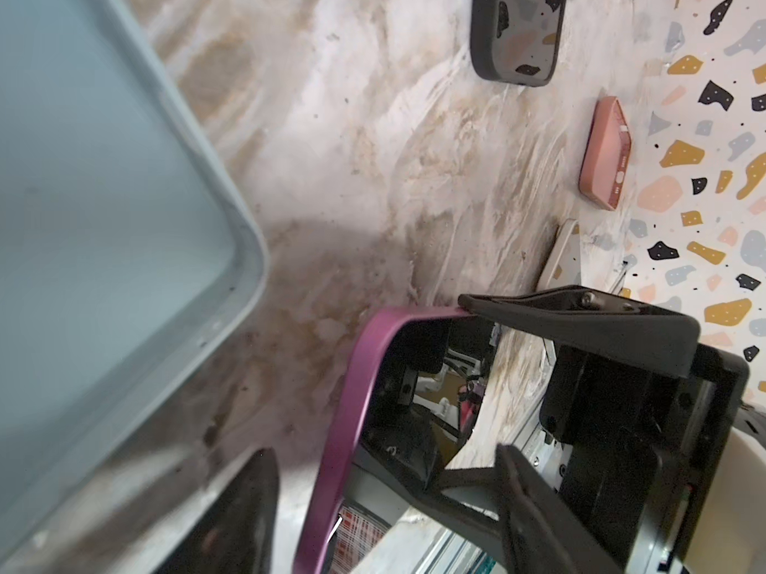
How should I move, left or right, to get my gripper in line with the blue case @ column 9, row 169?
left

In the wrist camera image, does the gripper need to move up or down to point straight at the blue case @ column 9, row 169?
up

